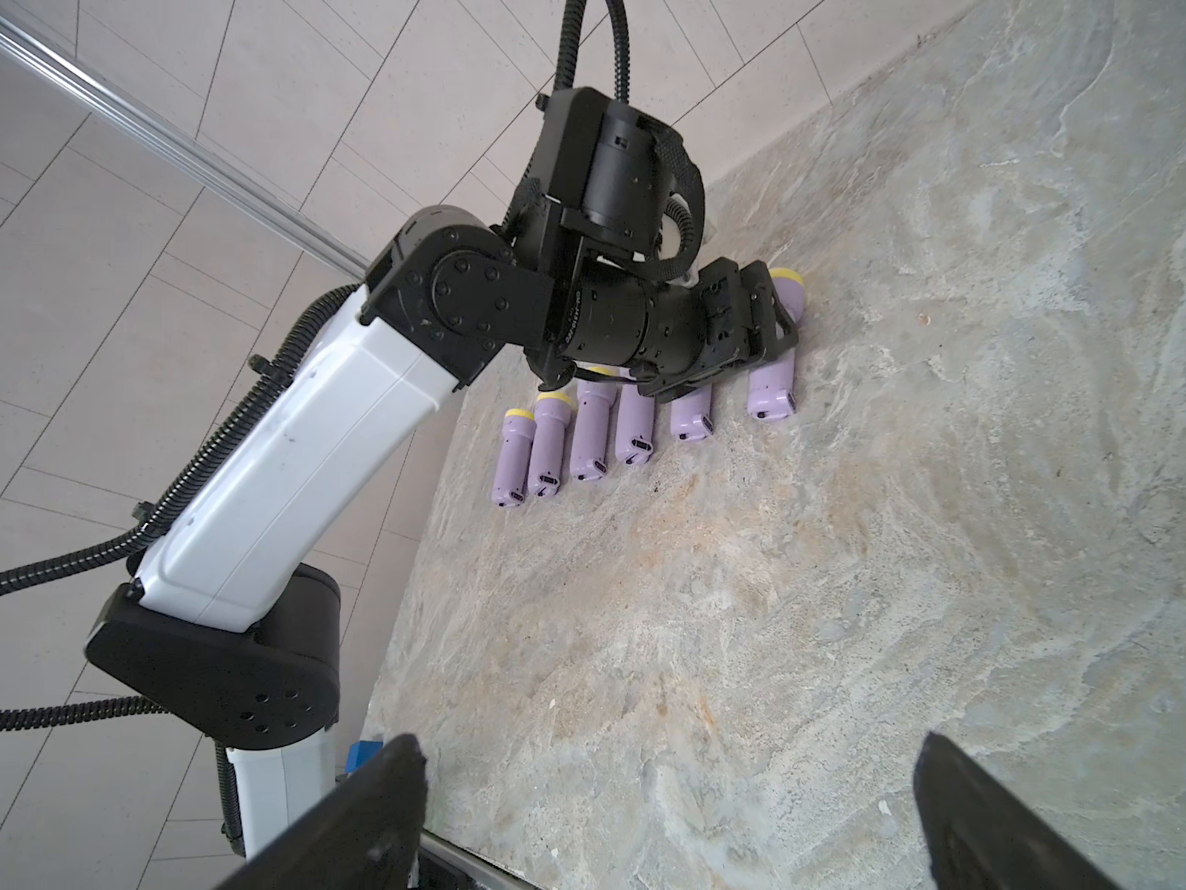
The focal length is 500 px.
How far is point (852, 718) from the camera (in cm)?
30.4
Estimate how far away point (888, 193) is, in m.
0.43
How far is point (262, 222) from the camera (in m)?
0.76
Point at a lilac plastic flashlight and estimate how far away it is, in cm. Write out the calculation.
Pixel: (518, 428)
Edges: (506, 506), (522, 410)
Size in pixels = √((522 − 506)² + (506 − 410)²) = 97 px
Actual size ≈ 11.8 cm
Depth = focal length × actual size ÷ size in pixels = 500 × 11.8 ÷ 97 = 60.8 cm
